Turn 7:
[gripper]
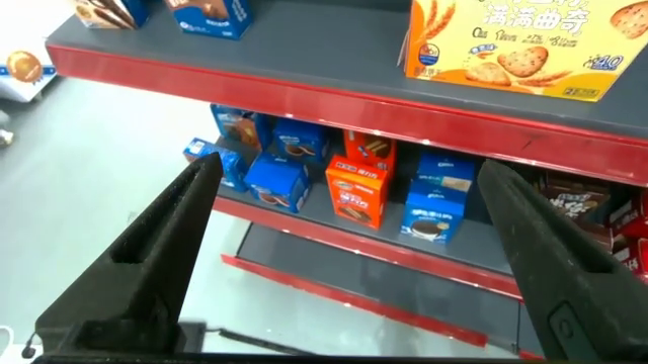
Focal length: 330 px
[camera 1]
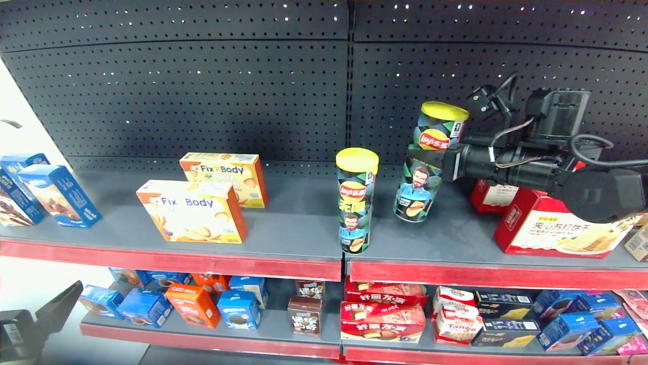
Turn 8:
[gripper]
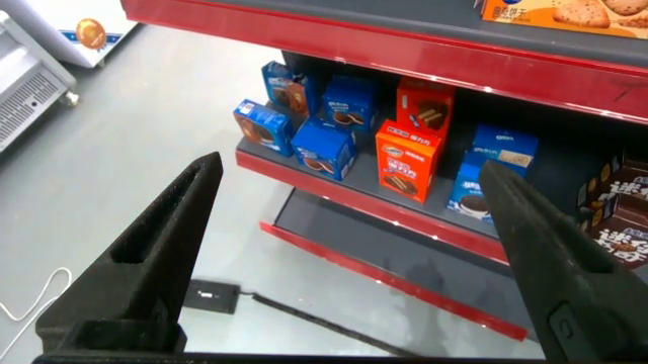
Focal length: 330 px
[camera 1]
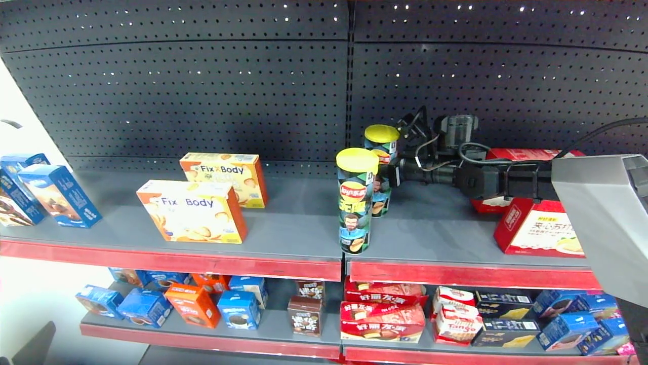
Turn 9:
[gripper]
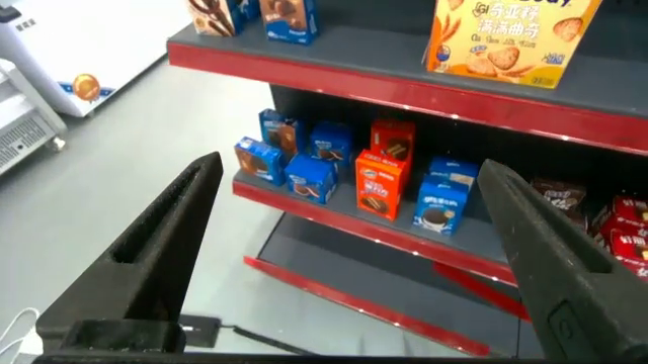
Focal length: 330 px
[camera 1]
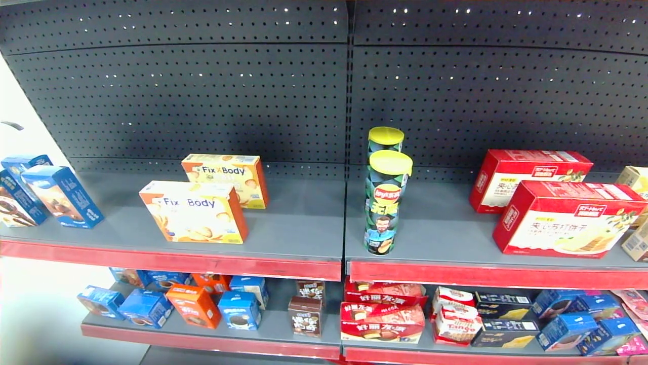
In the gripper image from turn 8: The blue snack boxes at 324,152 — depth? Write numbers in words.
sixty-eight centimetres
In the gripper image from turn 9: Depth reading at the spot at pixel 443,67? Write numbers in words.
forty-eight centimetres
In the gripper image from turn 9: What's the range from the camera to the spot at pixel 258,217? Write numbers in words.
one hundred forty-four centimetres
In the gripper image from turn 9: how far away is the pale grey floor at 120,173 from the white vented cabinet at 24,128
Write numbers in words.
fifty-eight centimetres
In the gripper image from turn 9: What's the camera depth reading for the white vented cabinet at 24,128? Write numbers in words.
one hundred seventy-eight centimetres
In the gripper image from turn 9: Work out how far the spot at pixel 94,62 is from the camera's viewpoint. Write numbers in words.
two hundred eight centimetres
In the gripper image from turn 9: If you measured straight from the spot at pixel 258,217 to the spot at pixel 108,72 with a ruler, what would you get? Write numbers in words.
one hundred sixty-two centimetres
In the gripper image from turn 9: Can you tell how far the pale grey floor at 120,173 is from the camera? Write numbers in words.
one hundred seventy-nine centimetres
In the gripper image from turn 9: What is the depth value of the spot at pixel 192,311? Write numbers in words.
one hundred twenty-three centimetres
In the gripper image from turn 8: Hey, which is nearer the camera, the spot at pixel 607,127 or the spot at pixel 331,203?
the spot at pixel 607,127
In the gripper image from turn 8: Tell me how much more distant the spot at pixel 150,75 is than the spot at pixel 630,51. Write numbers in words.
one hundred sixty-two centimetres
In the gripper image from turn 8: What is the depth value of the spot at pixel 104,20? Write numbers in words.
one hundred ninety-seven centimetres
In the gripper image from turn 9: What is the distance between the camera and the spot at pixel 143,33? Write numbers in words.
two hundred thirty-one centimetres
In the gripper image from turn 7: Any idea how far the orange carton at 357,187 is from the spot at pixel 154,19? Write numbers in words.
thirty-nine centimetres
